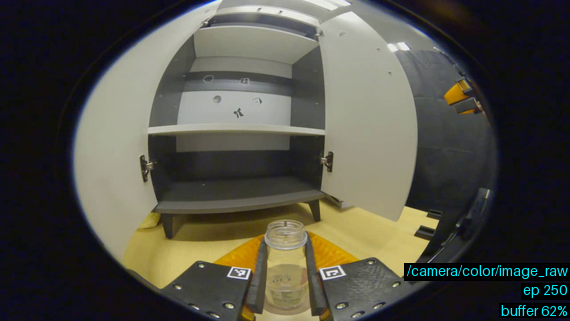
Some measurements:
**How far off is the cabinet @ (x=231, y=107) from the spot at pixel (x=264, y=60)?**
34.9 cm

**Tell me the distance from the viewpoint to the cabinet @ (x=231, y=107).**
54.1 cm

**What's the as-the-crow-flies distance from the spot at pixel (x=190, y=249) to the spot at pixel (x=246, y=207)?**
22.5 cm

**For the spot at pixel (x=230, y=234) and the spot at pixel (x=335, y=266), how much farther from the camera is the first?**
29.1 cm

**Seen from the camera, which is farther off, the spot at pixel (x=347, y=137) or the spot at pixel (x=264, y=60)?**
the spot at pixel (x=264, y=60)

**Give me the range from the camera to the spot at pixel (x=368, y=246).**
29.3 cm

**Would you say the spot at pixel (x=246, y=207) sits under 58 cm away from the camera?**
yes

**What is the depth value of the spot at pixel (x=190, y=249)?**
24.9 cm

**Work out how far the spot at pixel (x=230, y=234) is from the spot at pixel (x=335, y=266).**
38.9 cm

